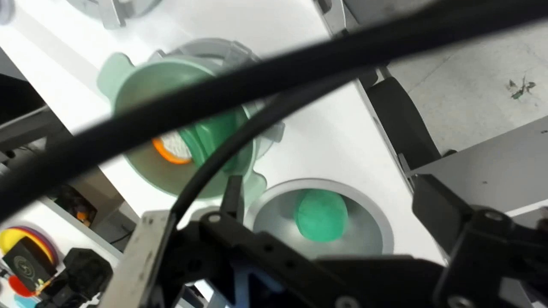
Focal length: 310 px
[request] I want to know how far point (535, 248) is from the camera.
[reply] Close to 11.1cm.
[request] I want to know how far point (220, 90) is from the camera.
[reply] Close to 7.0cm.
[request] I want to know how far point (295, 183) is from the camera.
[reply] Close to 32.4cm.
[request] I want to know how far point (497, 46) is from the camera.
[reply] Close to 100.6cm.
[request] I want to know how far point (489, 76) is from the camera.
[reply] Close to 104.6cm.
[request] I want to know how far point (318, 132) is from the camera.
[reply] Close to 29.6cm.
